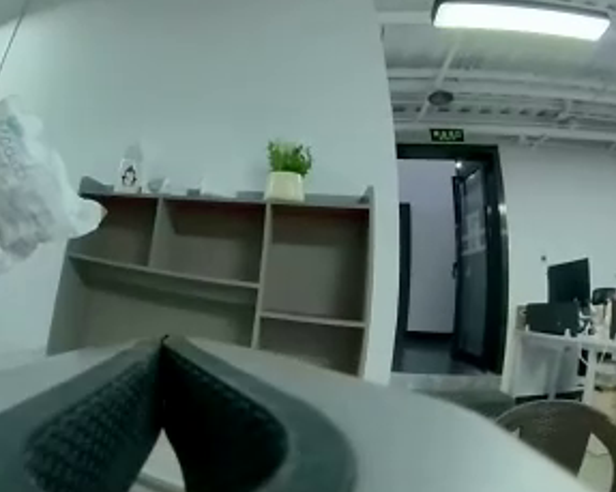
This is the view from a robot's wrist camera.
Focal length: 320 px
(1) What's the depth of the surface at column 301, row 93 in this frame?
Solution: The depth is 1028 mm.
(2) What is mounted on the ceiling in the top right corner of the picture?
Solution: It is a bright rectangular light fixture.
(3) Give me the depth of the bag @ column 5, row 185.
Solution: I'd say 116 mm.
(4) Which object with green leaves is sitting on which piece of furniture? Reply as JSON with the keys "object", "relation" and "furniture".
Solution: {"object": "potted plant", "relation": "on", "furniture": "shelf unit"}
(5) Tell me the distance from the viewpoint to the surface at column 428, row 235.
Solution: The surface at column 428, row 235 sits about 4759 mm away.
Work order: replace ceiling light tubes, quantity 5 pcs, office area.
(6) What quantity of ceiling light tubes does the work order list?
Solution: 5 pcs
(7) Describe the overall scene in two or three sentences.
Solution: This is an indoor room that looks like an office, with pale walls and a grey shelf unit whose compartments look mostly empty. A dark-framed doorway stands open to the right, with a desk and a monitor beyond it at the edge of the view. Dark gripper fingers show at the bottom, and a crumpled whitish plastic item is at the left.
(8) I'd like the distance from the camera to the surface at column 97, row 248.
Solution: The depth is 944 mm.
